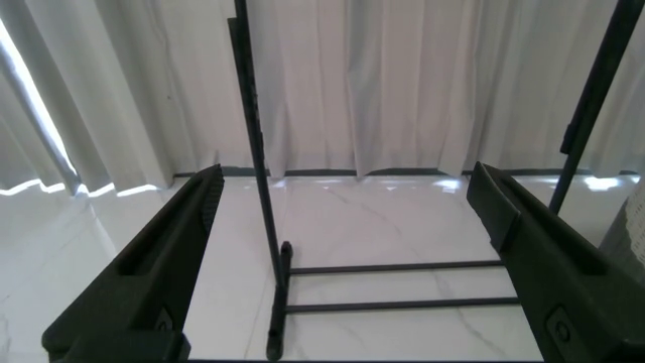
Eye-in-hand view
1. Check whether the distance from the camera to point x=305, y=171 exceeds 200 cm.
Nope.
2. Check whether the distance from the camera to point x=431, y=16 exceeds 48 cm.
Yep.
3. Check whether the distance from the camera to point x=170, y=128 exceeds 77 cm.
Yep.
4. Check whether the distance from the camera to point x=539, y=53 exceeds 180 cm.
Nope.
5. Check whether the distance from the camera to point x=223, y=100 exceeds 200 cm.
Nope.
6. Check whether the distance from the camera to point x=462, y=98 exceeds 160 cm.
Nope.
